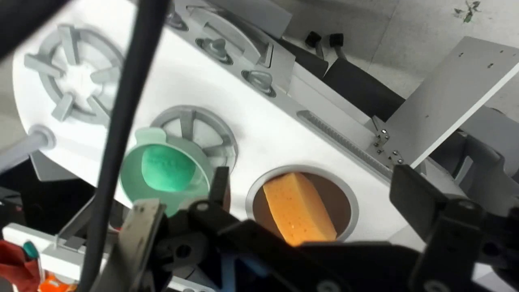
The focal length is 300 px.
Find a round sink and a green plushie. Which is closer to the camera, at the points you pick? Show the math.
Round sink: pixel (354, 203), depth ≈ 41.8 cm
Green plushie: pixel (166, 166), depth ≈ 33.8 cm
Comparison: 33.8 < 41.8
Closer: green plushie
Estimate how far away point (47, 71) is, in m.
0.386
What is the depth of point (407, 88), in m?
1.192
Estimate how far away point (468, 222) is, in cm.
9.6
